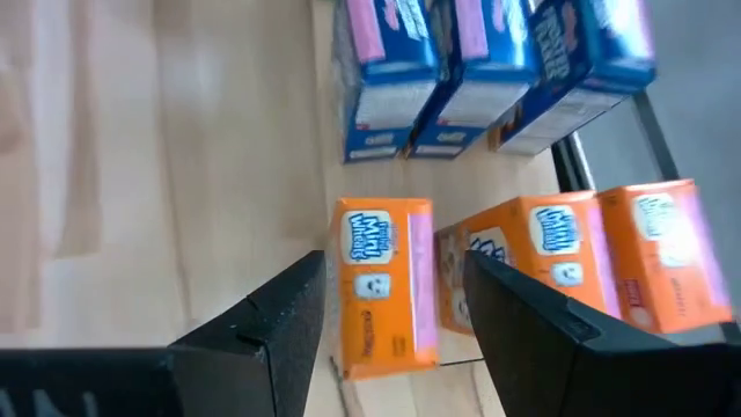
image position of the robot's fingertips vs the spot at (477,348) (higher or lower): Higher.
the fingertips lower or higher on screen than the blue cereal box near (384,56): Lower.
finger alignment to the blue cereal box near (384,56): Left by 0 centimeters, up by 6 centimeters.
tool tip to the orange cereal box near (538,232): 9 centimeters.
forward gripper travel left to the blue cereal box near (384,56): 10 centimeters.
